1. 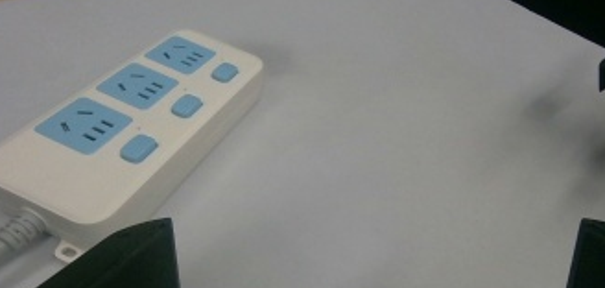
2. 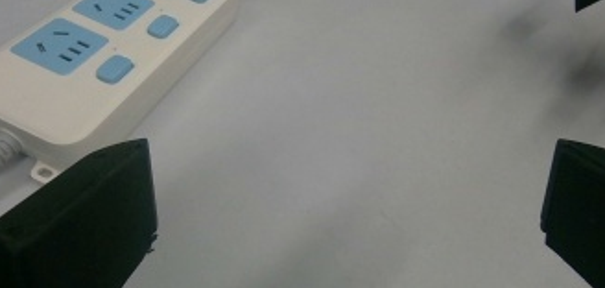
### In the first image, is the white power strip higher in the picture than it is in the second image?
no

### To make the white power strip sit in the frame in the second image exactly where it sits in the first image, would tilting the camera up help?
yes

